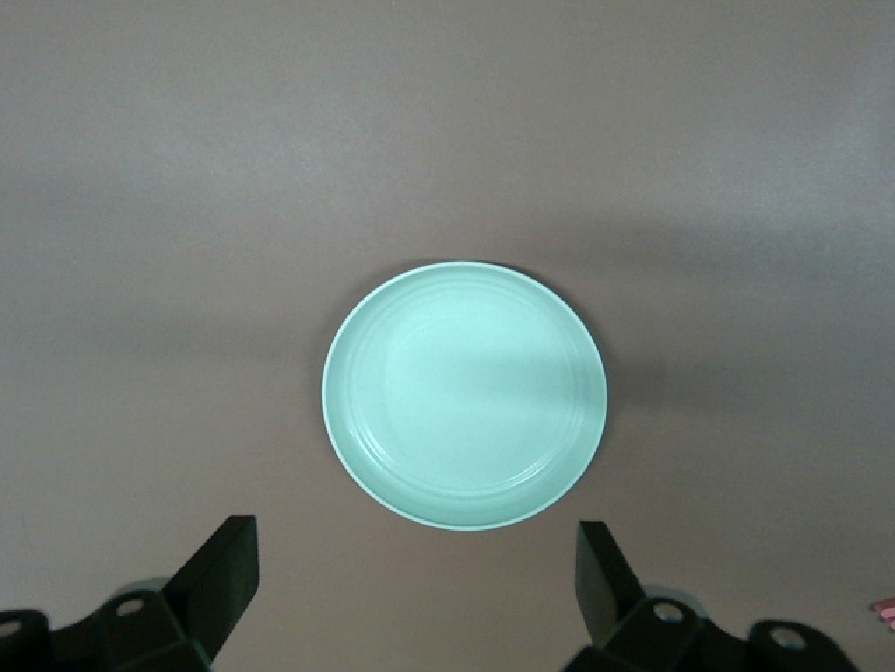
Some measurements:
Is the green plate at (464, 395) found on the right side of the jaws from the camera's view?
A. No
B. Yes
B. Yes
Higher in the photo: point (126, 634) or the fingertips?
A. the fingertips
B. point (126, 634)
A. the fingertips
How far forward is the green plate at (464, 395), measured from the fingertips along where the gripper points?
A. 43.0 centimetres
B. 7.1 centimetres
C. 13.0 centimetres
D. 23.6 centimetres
D. 23.6 centimetres
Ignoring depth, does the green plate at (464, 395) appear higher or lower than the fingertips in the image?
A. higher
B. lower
A. higher
